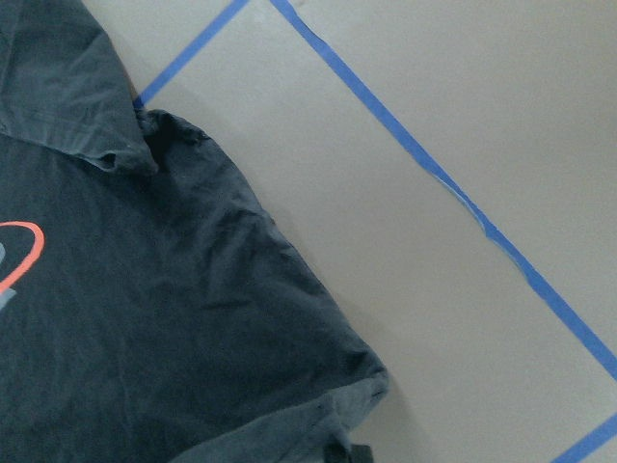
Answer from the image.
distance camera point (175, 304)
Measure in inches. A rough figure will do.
13 in
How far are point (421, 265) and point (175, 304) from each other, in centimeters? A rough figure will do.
19 cm
